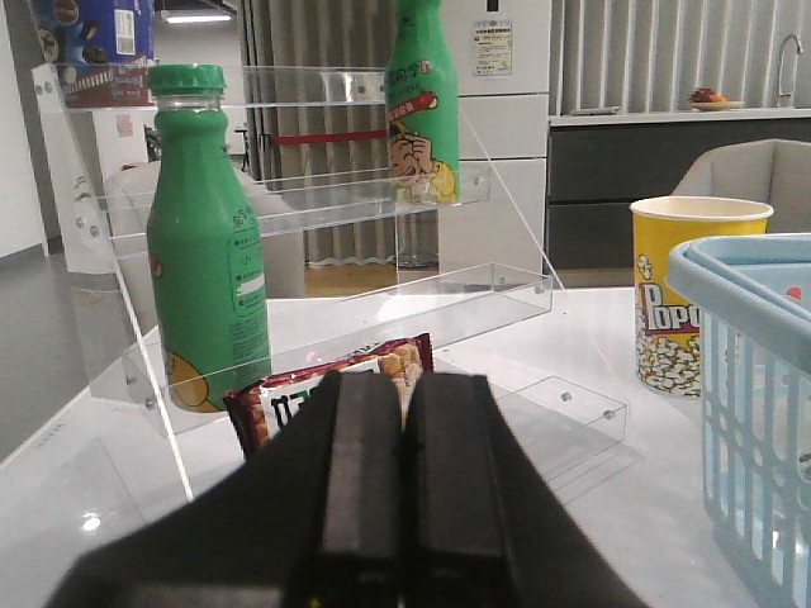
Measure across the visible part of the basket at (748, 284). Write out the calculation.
Actual size ≈ 20.5 cm
Edge pixels: (739, 237), (739, 573)
Apparent size = 573 - 237 = 336 px
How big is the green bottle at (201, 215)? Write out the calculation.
Actual size ≈ 19.9 cm
Edge pixels: (187, 65), (220, 409)
Apparent size = sqrt((220 - 187)^2 + (409 - 65)^2) = 346 px
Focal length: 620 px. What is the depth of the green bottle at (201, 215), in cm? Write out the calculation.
Depth = focal length * actual size / apparent size = 620 * 19.9 / 346 = 35.7 cm
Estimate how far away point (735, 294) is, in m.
0.302
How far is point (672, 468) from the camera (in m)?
0.487
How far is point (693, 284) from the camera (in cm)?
34.2
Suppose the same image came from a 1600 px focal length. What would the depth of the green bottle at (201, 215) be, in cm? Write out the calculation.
Depth = focal length * actual size / apparent size = 1600 * 19.9 / 346 = 92.0 cm
